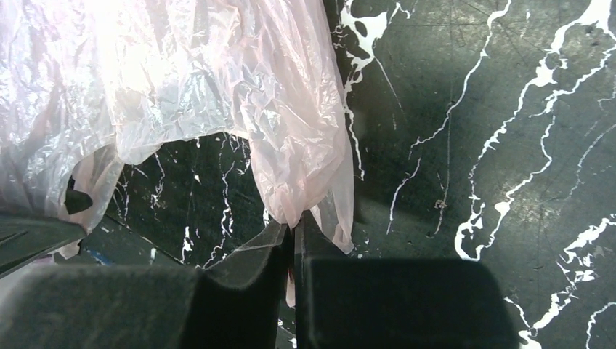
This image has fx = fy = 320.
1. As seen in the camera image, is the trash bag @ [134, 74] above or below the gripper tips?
above
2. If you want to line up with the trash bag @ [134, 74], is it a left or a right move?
left
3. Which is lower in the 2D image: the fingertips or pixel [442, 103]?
the fingertips
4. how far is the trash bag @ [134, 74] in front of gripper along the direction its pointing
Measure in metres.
0.113
